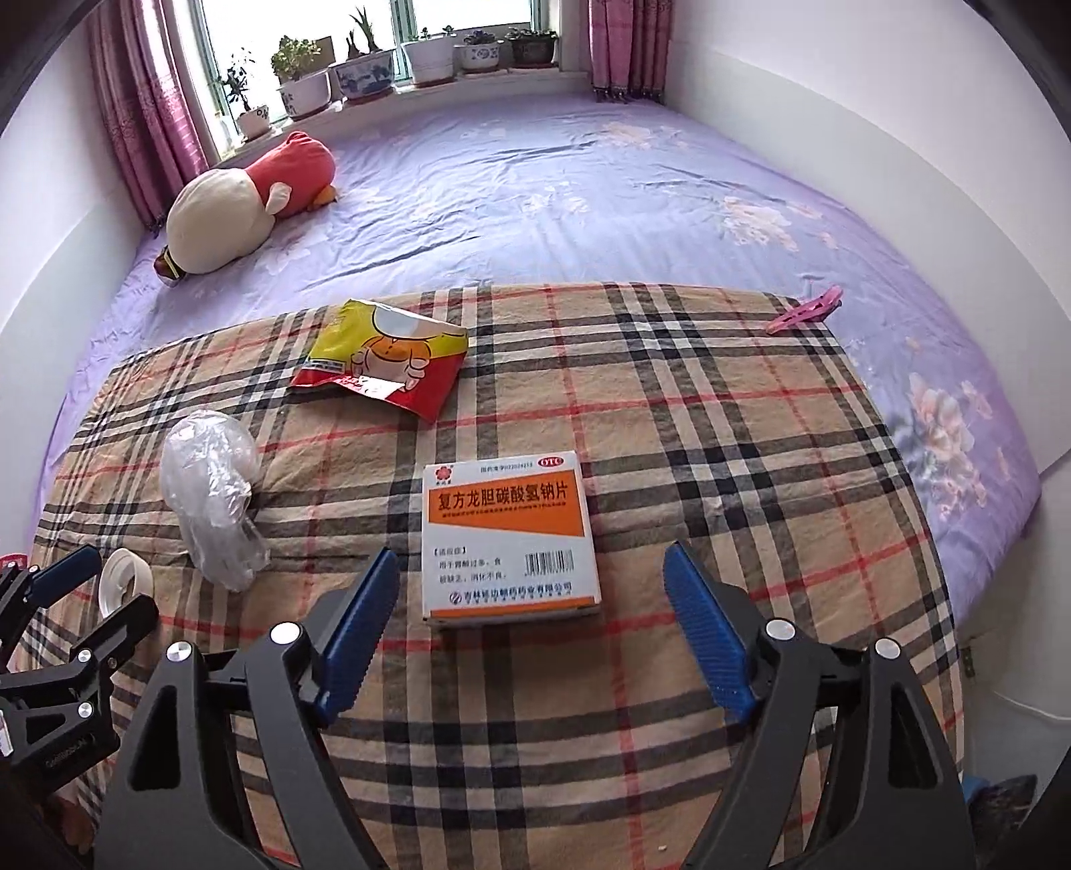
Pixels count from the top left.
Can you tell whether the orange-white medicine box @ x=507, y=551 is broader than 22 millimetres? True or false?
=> true
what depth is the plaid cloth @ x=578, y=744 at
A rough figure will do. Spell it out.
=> ninety-three millimetres
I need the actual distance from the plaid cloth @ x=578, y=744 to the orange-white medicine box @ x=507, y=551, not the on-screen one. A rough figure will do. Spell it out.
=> sixty-two millimetres
